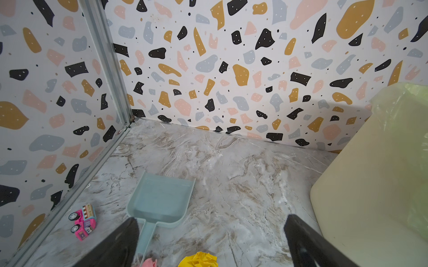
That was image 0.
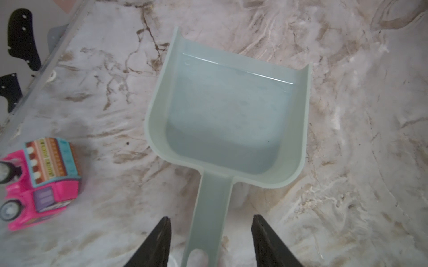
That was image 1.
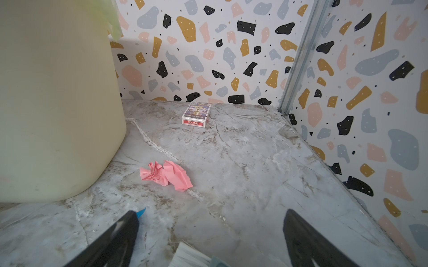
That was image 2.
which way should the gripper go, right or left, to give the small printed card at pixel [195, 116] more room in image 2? right
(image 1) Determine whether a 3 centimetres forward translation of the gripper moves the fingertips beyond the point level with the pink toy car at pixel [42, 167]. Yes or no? yes
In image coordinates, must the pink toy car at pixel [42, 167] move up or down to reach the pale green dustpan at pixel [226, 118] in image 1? up
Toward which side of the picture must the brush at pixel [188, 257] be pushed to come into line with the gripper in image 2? right
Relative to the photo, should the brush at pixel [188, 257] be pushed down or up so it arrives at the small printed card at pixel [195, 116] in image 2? up
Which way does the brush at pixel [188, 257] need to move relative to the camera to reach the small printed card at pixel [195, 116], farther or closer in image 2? farther
